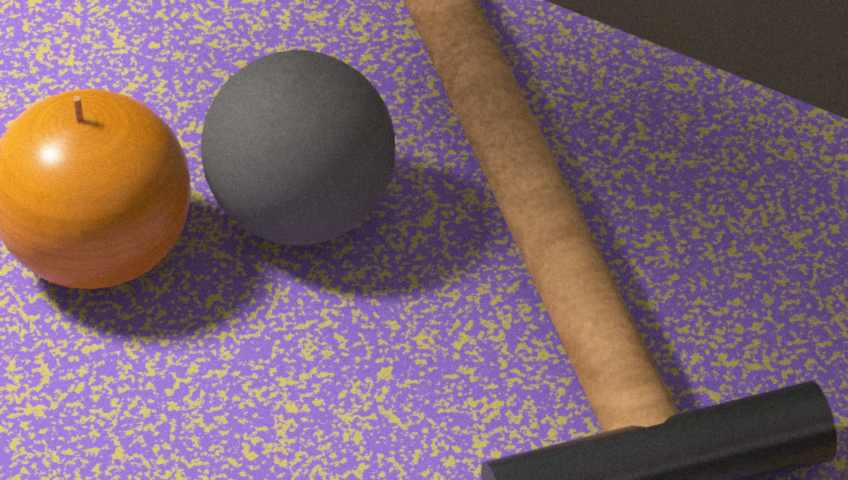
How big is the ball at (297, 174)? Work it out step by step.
Actual size ≈ 6.6 cm
Edge pixels: (297, 50), (297, 244)
Size in pixels = 244 − 50 = 194 px
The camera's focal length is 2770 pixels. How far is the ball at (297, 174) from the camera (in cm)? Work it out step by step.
Distance = focal length × actual size ÷ size in pixels = 2770 × 6.6 ÷ 194 = 94.2 cm
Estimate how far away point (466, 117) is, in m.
0.982
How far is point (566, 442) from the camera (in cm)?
86.9
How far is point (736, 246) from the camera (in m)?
0.961
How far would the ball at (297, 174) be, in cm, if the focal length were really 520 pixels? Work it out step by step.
Distance = focal length × actual size ÷ size in pixels = 520 × 6.6 ÷ 194 = 17.7 cm
